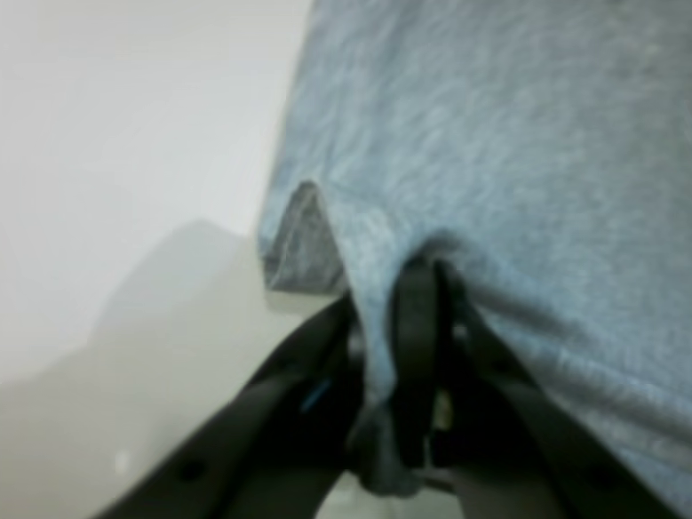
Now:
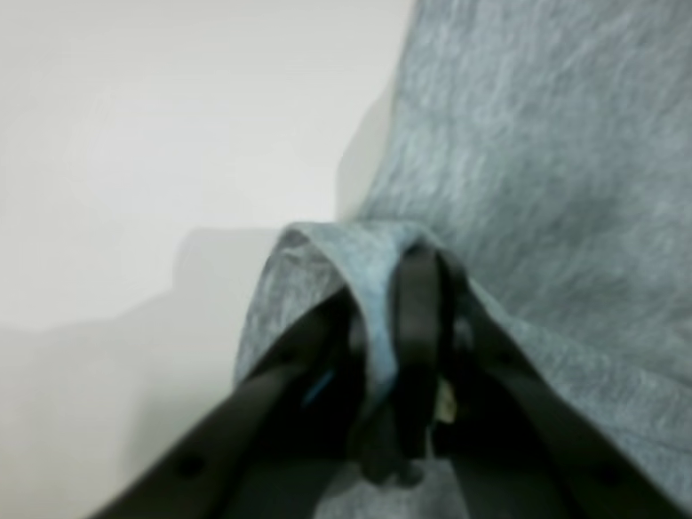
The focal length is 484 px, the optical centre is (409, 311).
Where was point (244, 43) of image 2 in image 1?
out of view
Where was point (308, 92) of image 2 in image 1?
out of view
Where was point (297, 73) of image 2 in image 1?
out of view
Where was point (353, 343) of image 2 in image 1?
on the gripper
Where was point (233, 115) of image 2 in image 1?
out of view
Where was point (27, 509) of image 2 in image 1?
[119, 56]
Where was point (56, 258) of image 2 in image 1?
out of view
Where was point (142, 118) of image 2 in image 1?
out of view
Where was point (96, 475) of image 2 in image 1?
[176, 37]
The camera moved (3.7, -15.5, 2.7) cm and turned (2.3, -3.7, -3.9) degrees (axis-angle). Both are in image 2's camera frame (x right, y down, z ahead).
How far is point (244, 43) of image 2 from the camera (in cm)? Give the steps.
Same point in image 1: out of view, so can't triangulate
Depth by eye ≈ 17.0 cm
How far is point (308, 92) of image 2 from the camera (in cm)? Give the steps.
Same point in image 1: out of view, so can't triangulate
Depth by eye ≈ 17.9 cm
